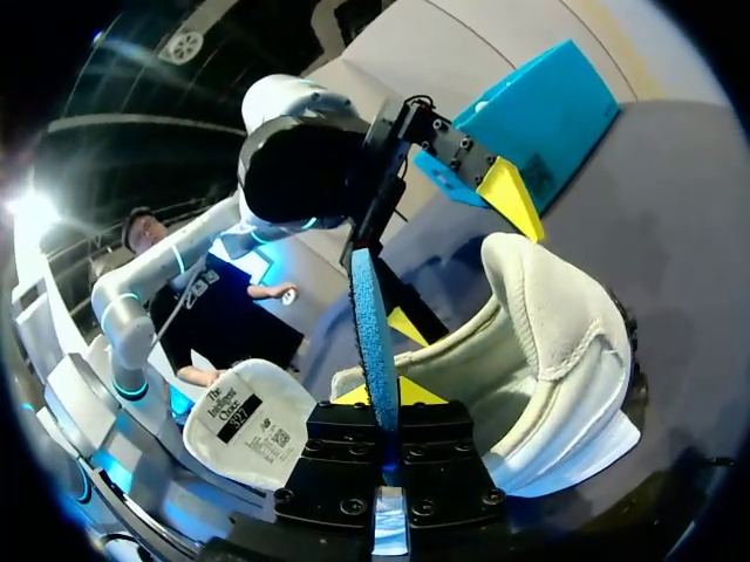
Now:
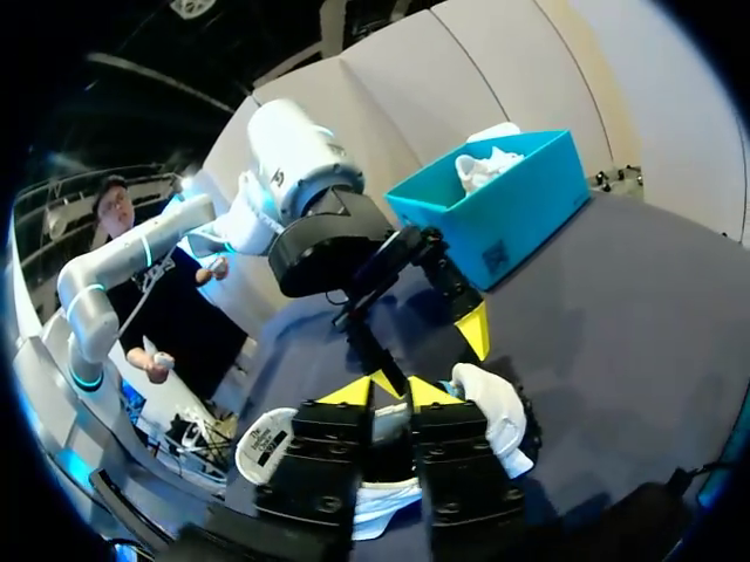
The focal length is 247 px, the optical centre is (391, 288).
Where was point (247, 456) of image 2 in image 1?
[204, 424]
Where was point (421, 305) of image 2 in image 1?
[467, 254]
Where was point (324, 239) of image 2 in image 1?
[281, 128]
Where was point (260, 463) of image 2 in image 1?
[221, 436]
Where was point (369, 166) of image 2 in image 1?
hidden
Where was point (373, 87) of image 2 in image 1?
[381, 75]
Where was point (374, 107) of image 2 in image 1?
[388, 93]
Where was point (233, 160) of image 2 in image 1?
hidden
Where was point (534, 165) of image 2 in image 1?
[545, 71]
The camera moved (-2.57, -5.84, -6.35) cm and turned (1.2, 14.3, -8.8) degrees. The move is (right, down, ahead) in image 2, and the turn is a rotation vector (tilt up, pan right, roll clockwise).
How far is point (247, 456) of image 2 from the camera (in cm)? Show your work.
Match in image 1: (204, 424)
Lens distortion: too large to triangulate
Estimated depth ~ 11.8 cm
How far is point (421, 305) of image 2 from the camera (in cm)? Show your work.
Match in image 1: (467, 254)
Lens distortion: small
With the camera's turn undone = (467, 254) rotated by (-1.2, -14.3, 8.8) degrees = (407, 268)
Shift in y = 268 - 305 = -37 px
Pixels from centre = 268 - 288 = -20 px
Depth = (focal length * move down - pixels from centre * move ahead) / shift = (247 * (-5.84) - (-20) * (-6.35)) / (-37) = (-1442.48 - 127) / (-37) = -1569.48 / (-37) = 42.4 cm
